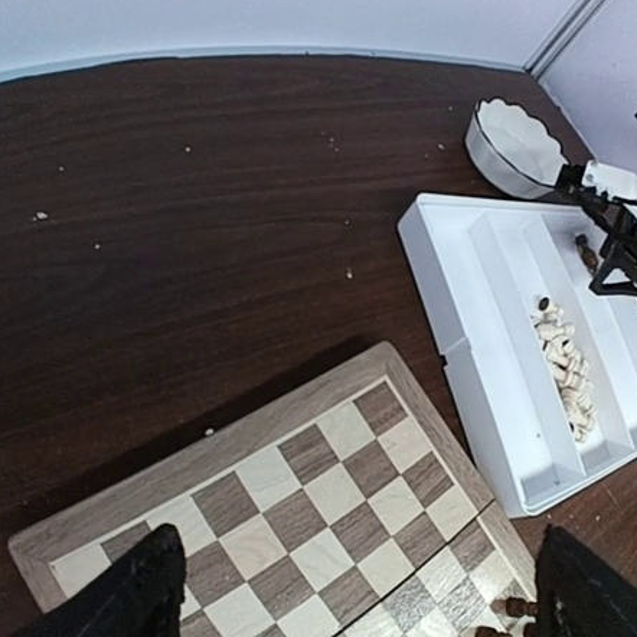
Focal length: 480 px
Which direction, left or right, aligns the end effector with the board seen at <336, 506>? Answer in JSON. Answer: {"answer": "left"}
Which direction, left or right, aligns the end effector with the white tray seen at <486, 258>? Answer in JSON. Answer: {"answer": "right"}
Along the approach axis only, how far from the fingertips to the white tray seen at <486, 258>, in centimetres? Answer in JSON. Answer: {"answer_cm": 36.4}
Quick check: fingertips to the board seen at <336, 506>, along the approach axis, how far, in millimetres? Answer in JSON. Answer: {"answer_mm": 142}
